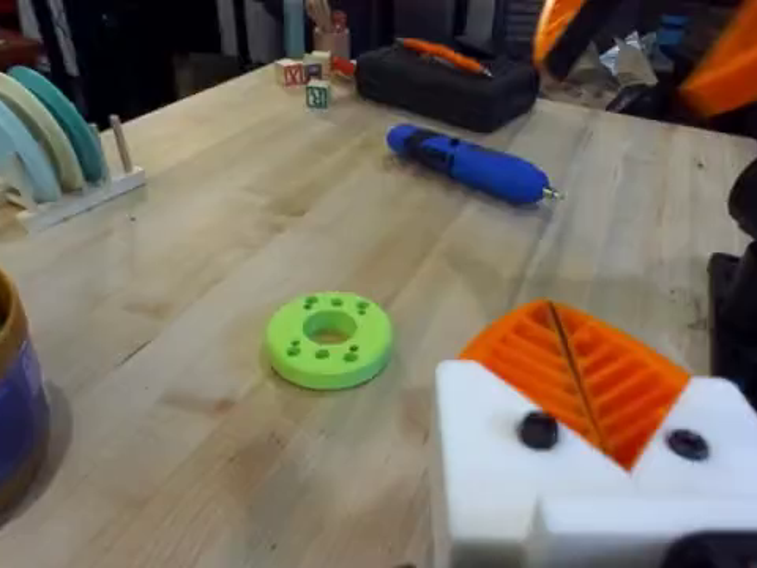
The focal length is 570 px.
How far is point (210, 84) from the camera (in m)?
2.344
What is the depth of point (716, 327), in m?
0.455
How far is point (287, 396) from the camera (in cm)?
37.8
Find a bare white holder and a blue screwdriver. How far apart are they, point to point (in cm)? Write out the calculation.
Bare white holder: pixel (40, 215), depth: about 51.5 cm
Blue screwdriver: pixel (495, 172), depth: about 60.6 cm
Offset in the image plane: about 42.6 cm
Depth offset = 60.6 - 51.5 = 9.1 cm
Straight-line distance = sqrt(offset in the image plane^2 + depth offset^2) = sqrt(42.6^2 + 9.1^2) = 43.6 cm
